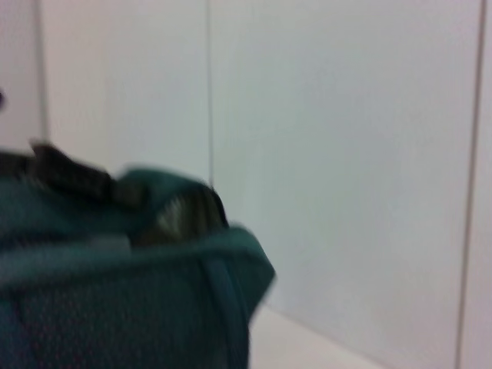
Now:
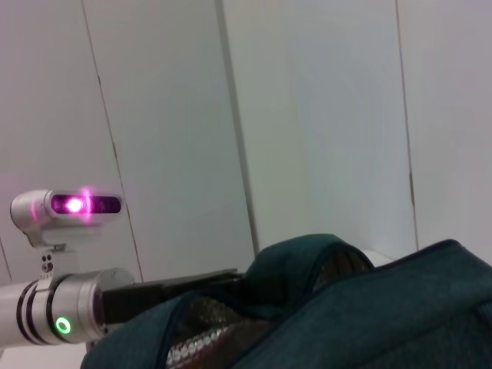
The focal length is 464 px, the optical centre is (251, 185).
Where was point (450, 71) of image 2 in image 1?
[242, 73]
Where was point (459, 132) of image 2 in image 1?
[245, 130]
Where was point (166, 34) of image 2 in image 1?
out of view
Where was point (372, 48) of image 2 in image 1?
[177, 47]
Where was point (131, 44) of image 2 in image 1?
out of view
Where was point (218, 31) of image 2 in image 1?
[21, 14]
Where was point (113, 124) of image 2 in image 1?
out of view
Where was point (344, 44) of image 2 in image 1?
[151, 40]
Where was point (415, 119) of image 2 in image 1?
[210, 118]
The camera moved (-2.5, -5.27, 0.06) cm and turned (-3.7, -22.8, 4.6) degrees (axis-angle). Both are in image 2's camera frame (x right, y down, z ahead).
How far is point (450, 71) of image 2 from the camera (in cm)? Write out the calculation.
Match in image 1: (242, 73)
Lens distortion: small
Without the rotation = (242, 73) rotated by (3.7, 22.8, -4.6) degrees = (426, 24)
Shift in y = 24 - 71 = -47 px
Pixels from centre = 24 - 185 = -161 px
Depth = (focal length · move down - pixels from centre · move ahead) / shift = (464 · (-5.27) - (-161) · 0.06) / (-47) = (-2445.28 - (-9.66)) / (-47) = -2435.62 / (-47) = 51.8 cm
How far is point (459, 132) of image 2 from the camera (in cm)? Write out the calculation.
Match in image 1: (245, 130)
Lens distortion: small
Without the rotation = (245, 130) rotated by (3.7, 22.8, -4.6) degrees = (434, 86)
Shift in y = 86 - 132 = -46 px
Pixels from centre = 86 - 185 = -99 px
Depth = (focal length · move down - pixels from centre · move ahead) / shift = (464 · (-5.27) - (-99) · 0.06) / (-46) = (-2445.28 - (-5.94)) / (-46) = -2439.34 / (-46) = 53.0 cm
